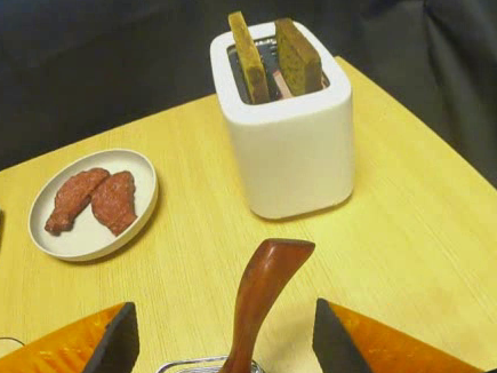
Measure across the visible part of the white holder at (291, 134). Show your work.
Physical span ≈ 11.6 cm
Edges: (228, 132), (351, 101)
Span in pixels = √((351 - 228)² + (132 - 101)²) = 127 px
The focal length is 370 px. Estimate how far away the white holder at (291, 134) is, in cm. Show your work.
Depth = focal length · physical span / span in pixels = 370 · 11.6 / 127 = 33.8 cm
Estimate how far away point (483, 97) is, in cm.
63.8
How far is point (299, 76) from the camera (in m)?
0.332
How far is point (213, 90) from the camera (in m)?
0.707
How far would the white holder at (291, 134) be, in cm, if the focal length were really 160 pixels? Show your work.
Depth = focal length · physical span / span in pixels = 160 · 11.6 / 127 = 14.6 cm
